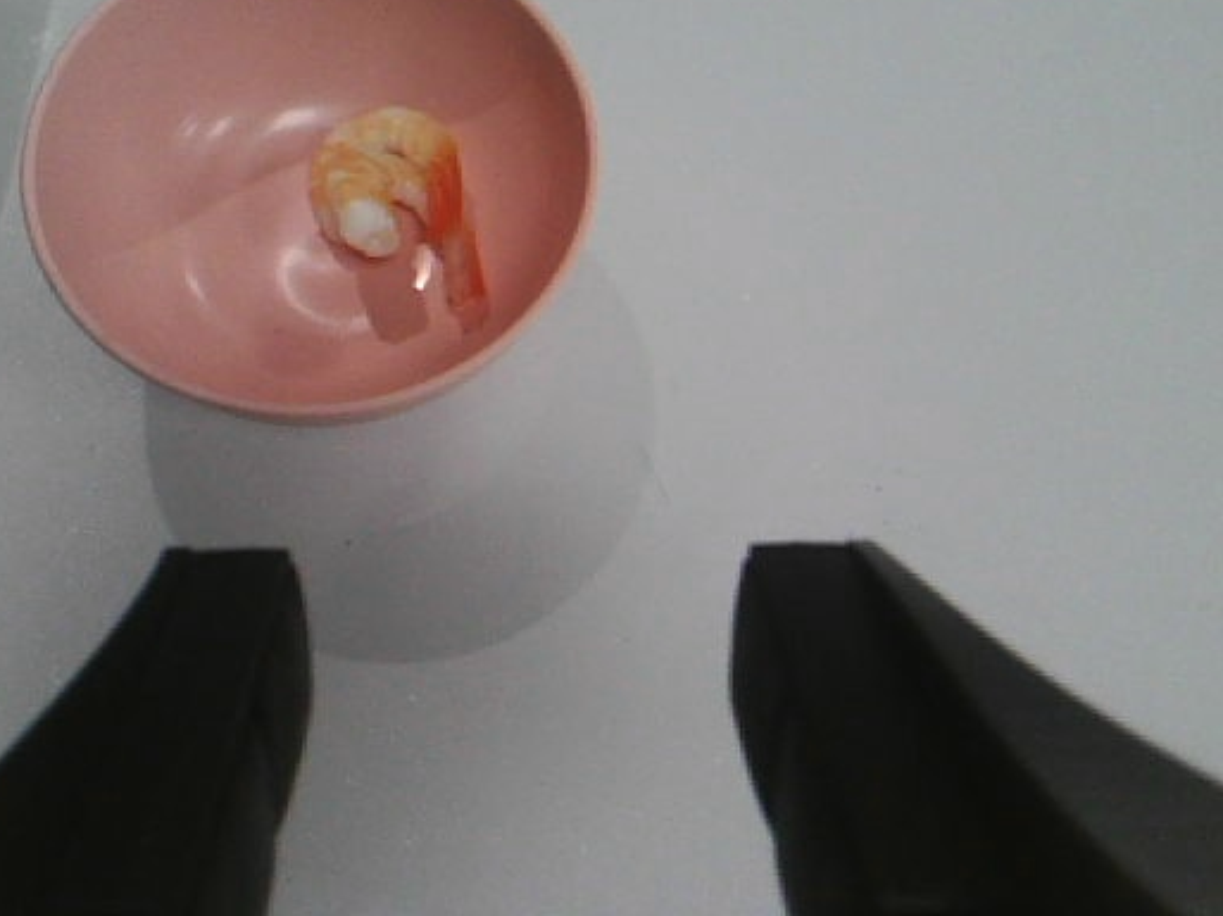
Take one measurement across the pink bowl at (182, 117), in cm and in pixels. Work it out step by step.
Actual span: about 13.2 cm
Opposite edges: (22, 171), (593, 171)
Span in the image = 593 - 22 = 571 px
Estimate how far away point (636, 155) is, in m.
0.350
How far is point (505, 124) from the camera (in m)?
0.313
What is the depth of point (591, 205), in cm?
27.4
